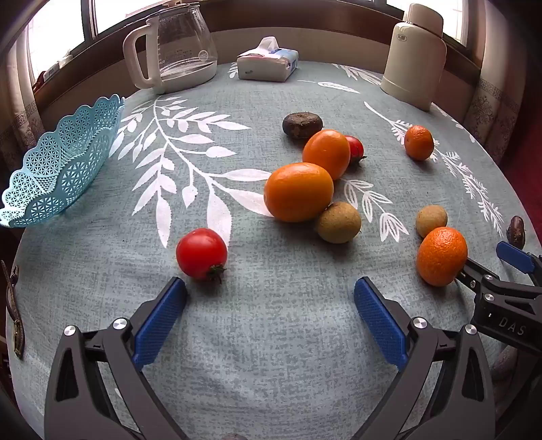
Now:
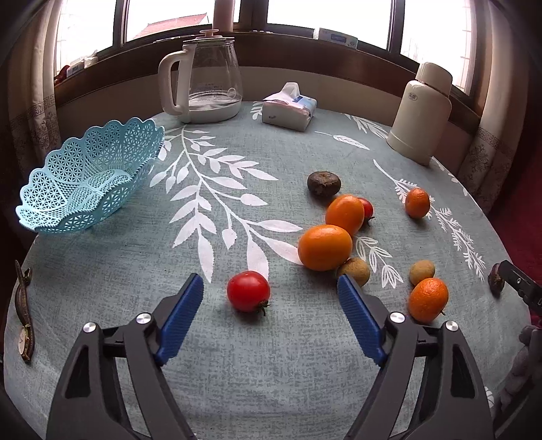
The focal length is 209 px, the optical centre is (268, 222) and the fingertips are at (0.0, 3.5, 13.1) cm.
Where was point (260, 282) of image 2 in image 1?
[213, 241]
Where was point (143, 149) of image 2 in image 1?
[110, 124]
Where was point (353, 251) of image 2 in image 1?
[340, 196]
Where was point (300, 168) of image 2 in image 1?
[277, 114]
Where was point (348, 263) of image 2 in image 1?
[328, 209]
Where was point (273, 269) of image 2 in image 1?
[237, 224]
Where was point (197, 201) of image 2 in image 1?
[160, 164]
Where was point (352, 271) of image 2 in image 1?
[334, 218]
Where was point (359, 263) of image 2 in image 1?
[343, 207]
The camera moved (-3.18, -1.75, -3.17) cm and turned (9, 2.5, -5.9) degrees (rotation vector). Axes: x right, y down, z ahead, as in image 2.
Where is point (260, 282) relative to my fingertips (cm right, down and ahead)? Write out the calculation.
In image 1: (213, 241)
Lens distortion: small
With the camera's turn undone = (213, 241) rotated by (-9, -2.5, 5.9) degrees = (198, 269)
Parallax in x = 198 - 260 = -62 px
Pixels from centre = 198 - 268 = -70 px
Depth = (focal length × move right - pixels from centre × move ahead) / parallax = (209 × (-3.18) - (-70) × (-3.17)) / (-62) = (-664.62 - 221.9) / (-62) = -886.52 / (-62) = 14.3 cm
Right of the camera ≈ -0.6 cm
Down from the camera ≈ 4.3 cm
Offset = (right, down, depth) - fingertips = (-0.6, 4.3, 14.3) - (0.0, 3.5, 13.1) = (-0.6, 0.8, 1.2) cm
Is that point where the fingertips would close? maybe
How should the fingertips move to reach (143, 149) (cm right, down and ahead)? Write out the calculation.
In image 1: (110, 124)
Lens distortion: too large to triangulate
Depth ≈ 23.1 cm
Right of the camera ≈ -16.8 cm
Down from the camera ≈ -9.8 cm
Offset = (right, down, depth) - fingertips = (-16.8, -9.8, 23.1) - (0.0, 3.5, 13.1) = (-16.8, -13.3, 10.0) cm
Is that point where the fingertips would close? no
